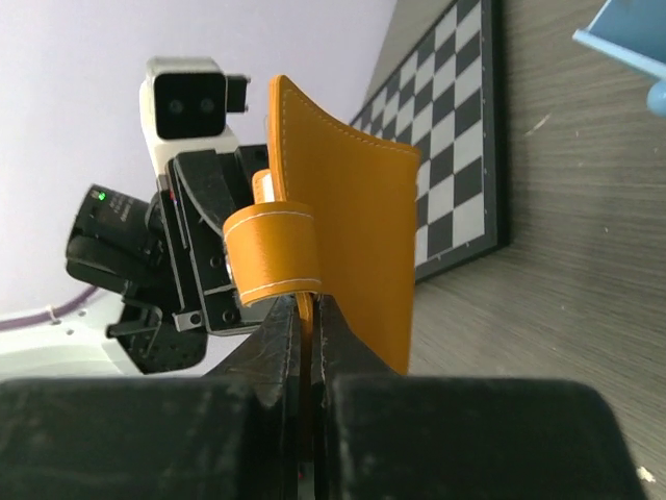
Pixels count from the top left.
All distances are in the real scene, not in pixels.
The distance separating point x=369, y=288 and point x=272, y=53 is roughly 69.0 cm.
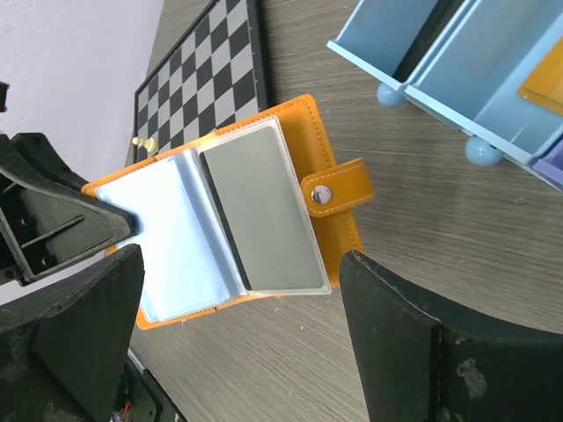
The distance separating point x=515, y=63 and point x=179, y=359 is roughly 44.0 cm.
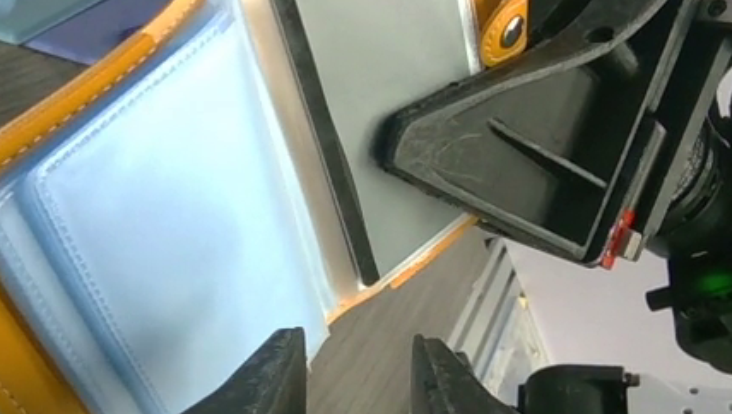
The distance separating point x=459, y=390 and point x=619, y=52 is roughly 15.1 cm.
